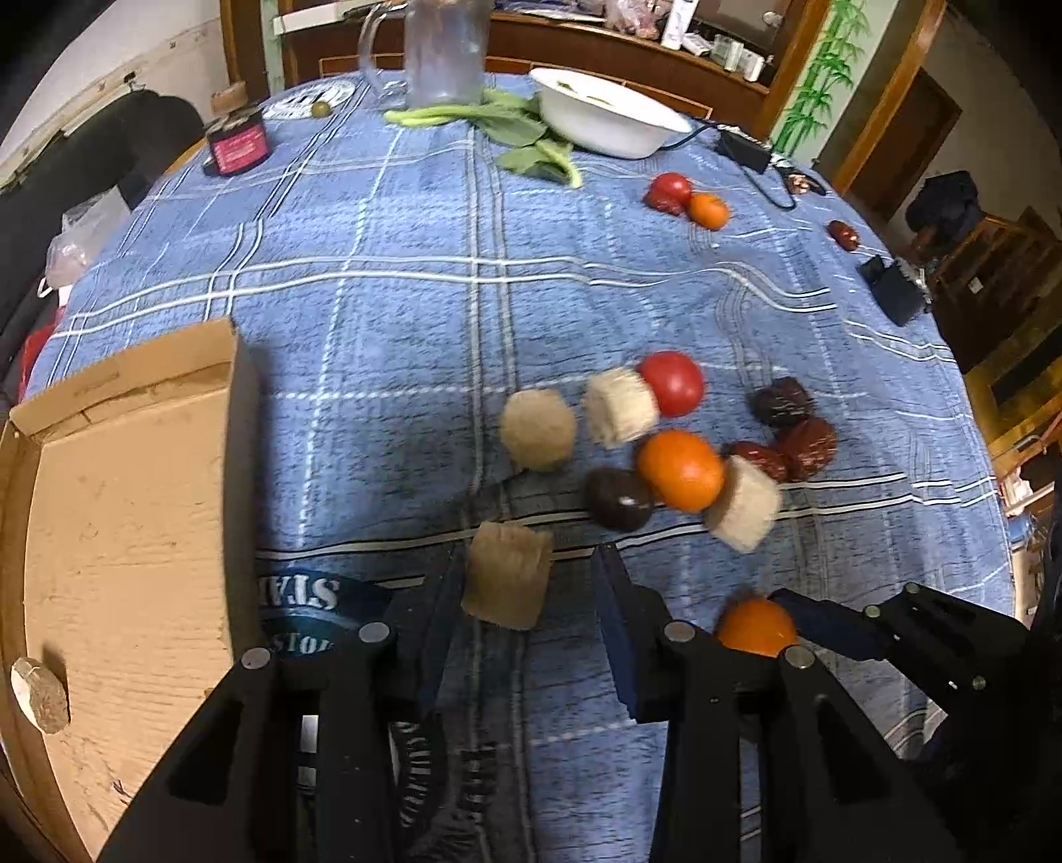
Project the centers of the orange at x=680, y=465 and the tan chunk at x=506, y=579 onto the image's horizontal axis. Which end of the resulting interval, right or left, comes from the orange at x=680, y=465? Right.
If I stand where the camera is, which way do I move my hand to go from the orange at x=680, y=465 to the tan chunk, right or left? Left.
